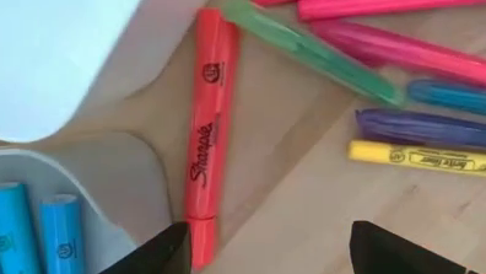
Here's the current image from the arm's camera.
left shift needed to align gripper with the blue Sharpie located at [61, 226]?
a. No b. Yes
b
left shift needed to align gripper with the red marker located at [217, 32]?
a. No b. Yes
b
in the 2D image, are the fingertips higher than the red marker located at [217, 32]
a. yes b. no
b
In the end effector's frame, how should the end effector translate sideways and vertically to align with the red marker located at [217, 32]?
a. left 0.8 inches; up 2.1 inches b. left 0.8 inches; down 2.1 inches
a
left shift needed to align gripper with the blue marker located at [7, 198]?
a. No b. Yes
b
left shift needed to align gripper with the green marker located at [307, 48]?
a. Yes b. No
b
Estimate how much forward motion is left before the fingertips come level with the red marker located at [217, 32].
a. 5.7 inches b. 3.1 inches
b
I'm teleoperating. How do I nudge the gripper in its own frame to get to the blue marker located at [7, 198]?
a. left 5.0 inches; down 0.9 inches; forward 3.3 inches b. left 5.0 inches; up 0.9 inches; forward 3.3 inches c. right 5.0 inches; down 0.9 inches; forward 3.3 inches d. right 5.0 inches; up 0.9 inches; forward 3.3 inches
a
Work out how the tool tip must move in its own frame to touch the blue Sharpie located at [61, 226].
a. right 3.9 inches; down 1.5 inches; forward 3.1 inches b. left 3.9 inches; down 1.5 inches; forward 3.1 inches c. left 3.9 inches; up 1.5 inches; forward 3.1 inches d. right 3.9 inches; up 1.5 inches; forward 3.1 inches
b
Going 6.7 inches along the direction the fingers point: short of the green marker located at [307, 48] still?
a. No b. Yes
a
